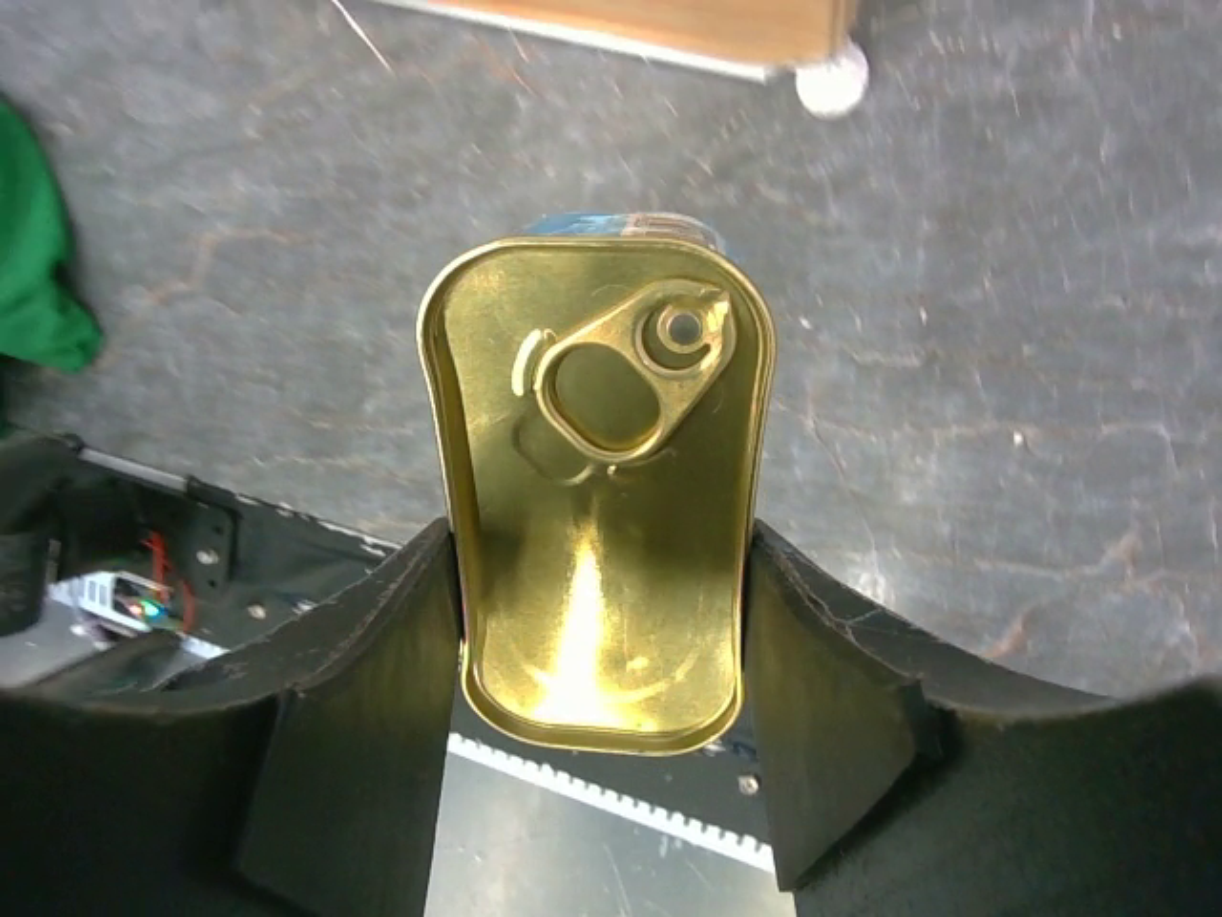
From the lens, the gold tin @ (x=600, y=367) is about 0.119m away.
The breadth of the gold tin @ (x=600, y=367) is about 0.052m.
